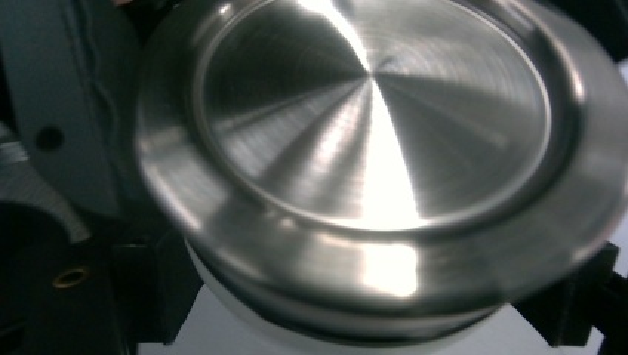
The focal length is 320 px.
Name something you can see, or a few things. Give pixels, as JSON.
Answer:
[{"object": "lid", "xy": [371, 148]}]

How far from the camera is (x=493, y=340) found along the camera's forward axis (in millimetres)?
161

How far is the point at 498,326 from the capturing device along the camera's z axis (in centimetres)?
16.4

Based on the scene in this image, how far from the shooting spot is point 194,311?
17.1cm

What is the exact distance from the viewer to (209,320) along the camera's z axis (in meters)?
0.17

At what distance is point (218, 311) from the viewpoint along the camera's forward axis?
0.561 ft

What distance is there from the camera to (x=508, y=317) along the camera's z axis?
16.7cm

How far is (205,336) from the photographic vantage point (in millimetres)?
164

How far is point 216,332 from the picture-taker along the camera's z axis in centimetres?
16.5
